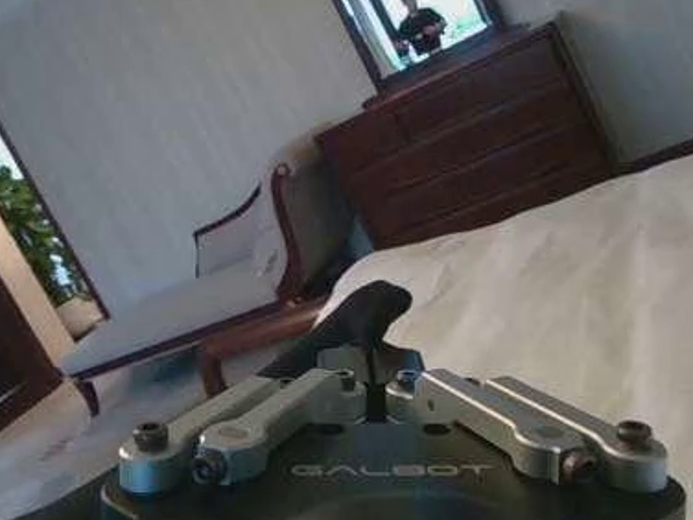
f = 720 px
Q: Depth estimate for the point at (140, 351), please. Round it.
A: From the lens, the point at (140, 351) is about 365cm away.
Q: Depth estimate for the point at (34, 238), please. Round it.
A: From the lens, the point at (34, 238) is about 539cm away.
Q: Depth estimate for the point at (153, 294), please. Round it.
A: From the lens, the point at (153, 294) is about 433cm away.
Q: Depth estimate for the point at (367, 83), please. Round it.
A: From the lens, the point at (367, 83) is about 355cm away.
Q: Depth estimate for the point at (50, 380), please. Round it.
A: From the lens, the point at (50, 380) is about 507cm away.
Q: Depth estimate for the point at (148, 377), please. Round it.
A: From the lens, the point at (148, 377) is about 421cm away.
